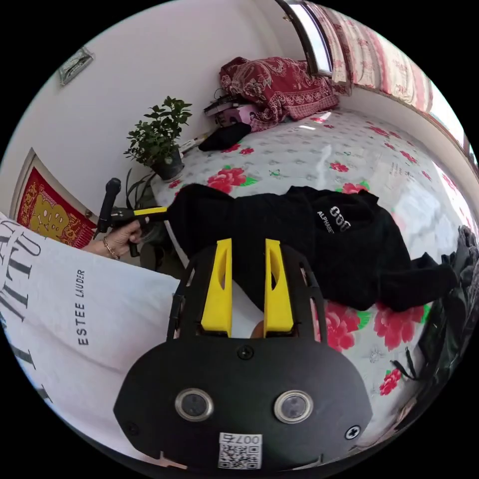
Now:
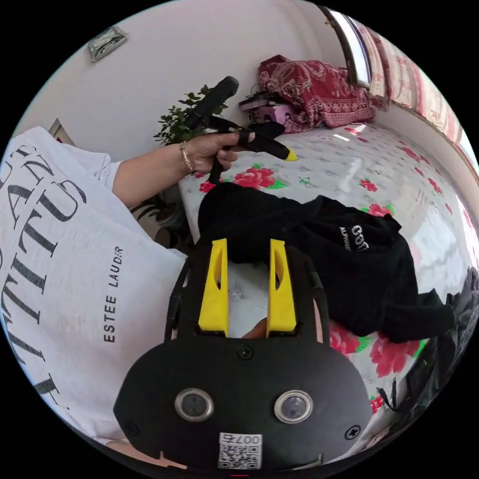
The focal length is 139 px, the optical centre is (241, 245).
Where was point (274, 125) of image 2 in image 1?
[240, 126]
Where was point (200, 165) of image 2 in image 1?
moved
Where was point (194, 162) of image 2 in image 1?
moved
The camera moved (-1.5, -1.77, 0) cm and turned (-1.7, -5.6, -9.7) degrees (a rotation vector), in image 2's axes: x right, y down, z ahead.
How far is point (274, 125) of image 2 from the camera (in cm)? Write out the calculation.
In image 1: (240, 126)
Lens distortion: too large to triangulate
Estimated depth ≈ 65.6 cm
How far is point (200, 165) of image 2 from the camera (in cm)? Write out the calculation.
In image 1: it moved, so can't triangulate
Estimated depth ≈ 24.3 cm
